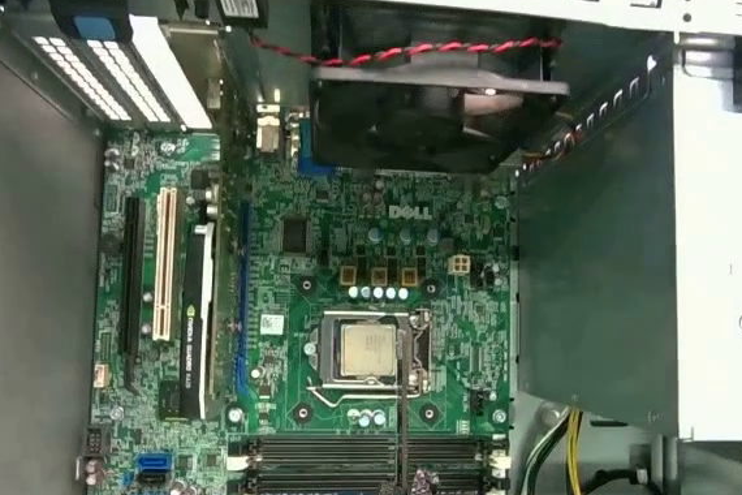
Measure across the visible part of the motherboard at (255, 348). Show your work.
Physical size ≈ 24.7 cm
Edges: (95, 338), (513, 366)
Size in pixels = √((513 - 95)² + (366 - 338)²) = 419 px
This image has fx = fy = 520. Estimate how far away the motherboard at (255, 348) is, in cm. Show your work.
Depth = focal length × physical size / size in pixels = 520 × 24.7 / 419 = 30.7 cm
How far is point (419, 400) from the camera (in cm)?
30.9
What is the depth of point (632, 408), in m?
0.20
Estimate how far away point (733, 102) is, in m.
0.18
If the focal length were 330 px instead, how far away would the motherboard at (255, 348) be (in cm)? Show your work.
Depth = focal length × physical size / size in pixels = 330 × 24.7 / 419 = 19.5 cm
